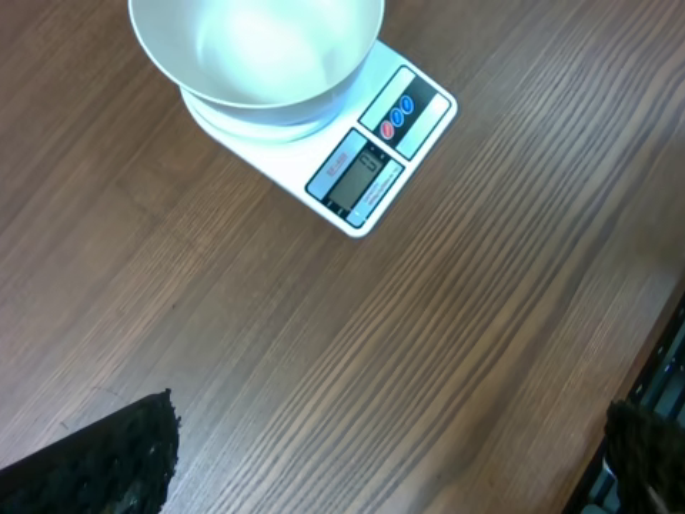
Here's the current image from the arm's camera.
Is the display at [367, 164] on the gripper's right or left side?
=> left
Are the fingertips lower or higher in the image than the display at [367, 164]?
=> lower
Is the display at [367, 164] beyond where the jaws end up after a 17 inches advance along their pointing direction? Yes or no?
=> no
